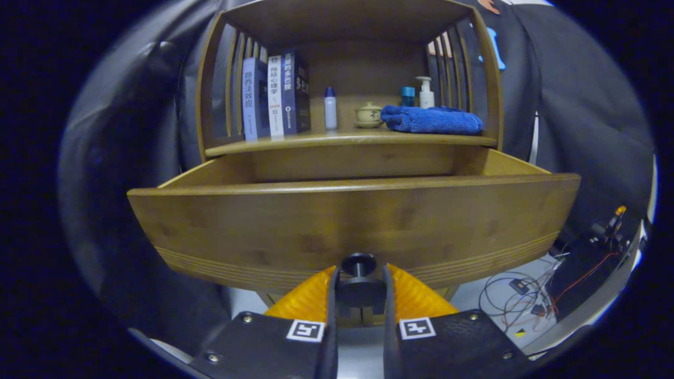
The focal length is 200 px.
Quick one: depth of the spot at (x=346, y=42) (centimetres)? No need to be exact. 53
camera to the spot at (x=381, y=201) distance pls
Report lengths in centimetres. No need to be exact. 14
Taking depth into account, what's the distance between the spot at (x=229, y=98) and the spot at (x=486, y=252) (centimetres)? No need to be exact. 56
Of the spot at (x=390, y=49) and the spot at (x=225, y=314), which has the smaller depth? spot at (x=390, y=49)
